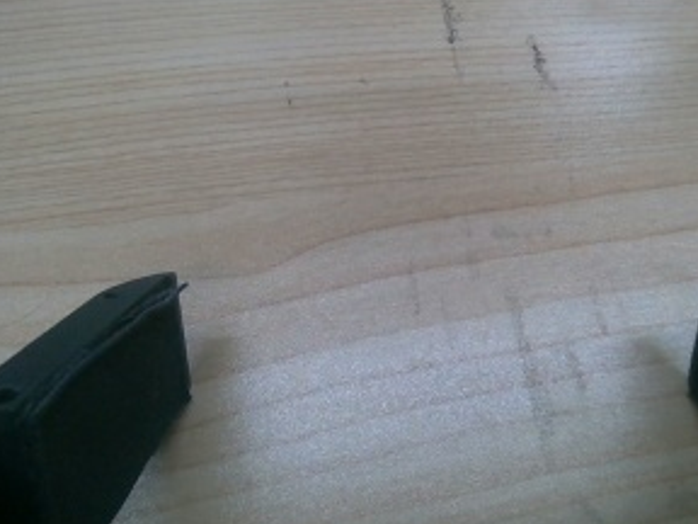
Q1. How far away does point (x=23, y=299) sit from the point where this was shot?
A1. It's 118 millimetres away.

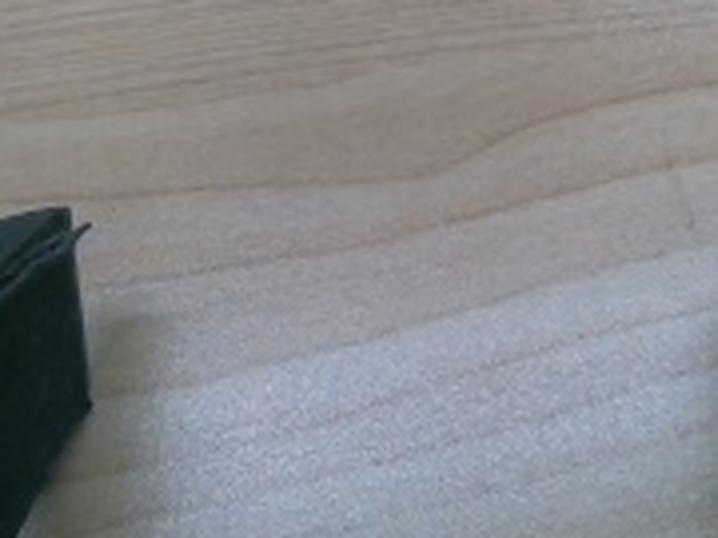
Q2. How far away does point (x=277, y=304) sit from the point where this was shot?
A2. It's 106 millimetres away.

